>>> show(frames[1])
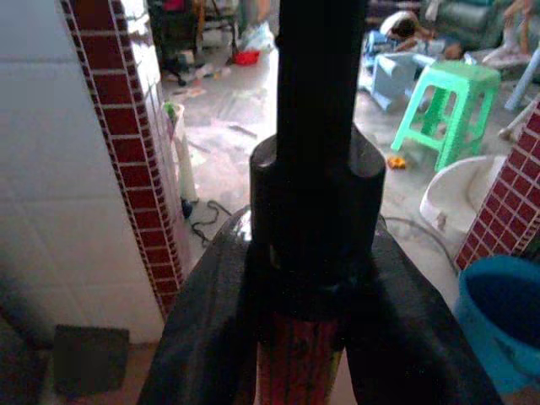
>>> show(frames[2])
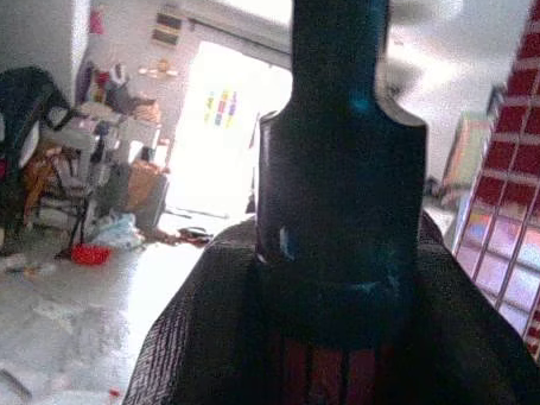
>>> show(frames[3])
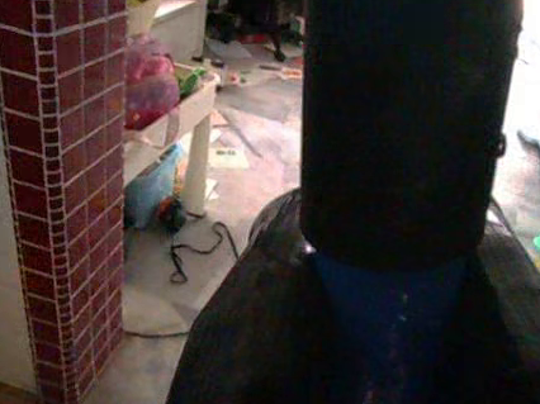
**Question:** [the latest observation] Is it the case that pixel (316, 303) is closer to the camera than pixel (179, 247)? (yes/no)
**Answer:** yes

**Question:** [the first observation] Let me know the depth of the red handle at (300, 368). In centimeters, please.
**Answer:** Along the camera's viewing axis, the red handle at (300, 368) is 7.7 cm out.

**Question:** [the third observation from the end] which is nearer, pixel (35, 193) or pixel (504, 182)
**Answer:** Comparing pixel (35, 193) and pixel (504, 182), the smaller distance from the camera belongs to pixel (35, 193).

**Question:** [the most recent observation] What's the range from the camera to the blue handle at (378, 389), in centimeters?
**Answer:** The camera is separated from the blue handle at (378, 389) by 7.3 cm.

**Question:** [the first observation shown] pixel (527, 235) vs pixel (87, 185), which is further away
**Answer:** Depth comparison of pixel (527, 235) and pixel (87, 185): the farther is pixel (527, 235).

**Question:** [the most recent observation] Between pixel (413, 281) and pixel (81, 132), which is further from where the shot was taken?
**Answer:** Of pixel (81, 132) and pixel (413, 281), the camera is farther from pixel (81, 132).

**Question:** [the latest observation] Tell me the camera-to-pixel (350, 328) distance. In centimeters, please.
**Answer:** Pixel (350, 328) is at a depth of 7.0 cm.

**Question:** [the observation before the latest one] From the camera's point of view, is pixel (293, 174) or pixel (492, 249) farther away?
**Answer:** Depth comparison of pixel (492, 249) and pixel (293, 174): the farther is pixel (492, 249).

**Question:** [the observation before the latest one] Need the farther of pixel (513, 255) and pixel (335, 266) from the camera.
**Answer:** Ranking pixel (513, 255) and pixel (335, 266) by depth, the farther comes out as pixel (513, 255).

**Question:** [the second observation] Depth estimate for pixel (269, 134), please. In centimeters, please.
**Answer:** Relative to the camera, pixel (269, 134) sits at a depth of 6.3 cm.

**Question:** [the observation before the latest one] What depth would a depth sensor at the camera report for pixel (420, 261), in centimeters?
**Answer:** The distance from the camera to pixel (420, 261) is 7.0 cm.

